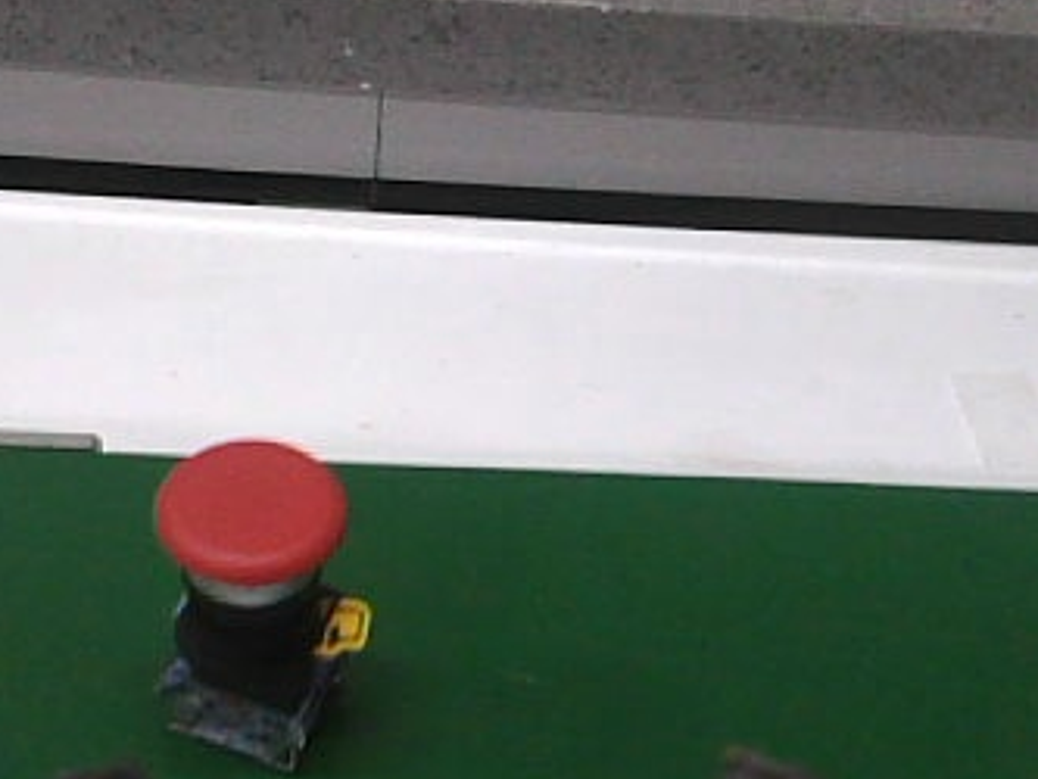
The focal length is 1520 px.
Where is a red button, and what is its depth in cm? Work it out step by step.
Pixel: (250, 512)
Opposite edges: (157, 512), (347, 512)
Span in the image = 347 − 157 = 190 px
Physical span ≈ 3.9 cm
Depth = focal length × physical span ÷ span in the image = 1520 × 3.9 ÷ 190 = 31.2 cm
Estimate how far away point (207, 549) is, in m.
0.308
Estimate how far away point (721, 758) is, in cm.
36.0
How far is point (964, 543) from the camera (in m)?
0.410
